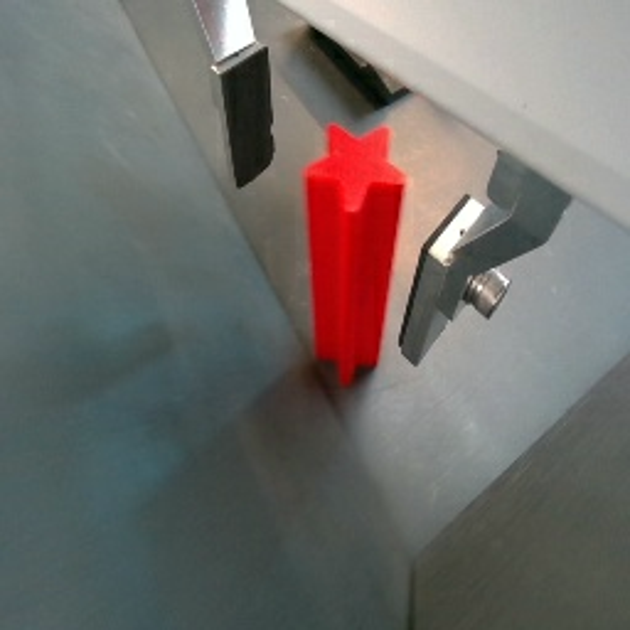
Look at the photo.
What distance separates the spot at (547, 296) from the spot at (478, 606) in inches?
=> Around 5.8 in
Which of the spot at (586, 178) and the spot at (547, 296) is at the greater distance from the camera?
=> The spot at (547, 296)
What depth would a depth sensor at the camera report for the spot at (557, 274) in inches?
=> Around 9.0 in
quick check: the spot at (326, 424) or the spot at (478, 606) closer to cam?
=> The spot at (478, 606)
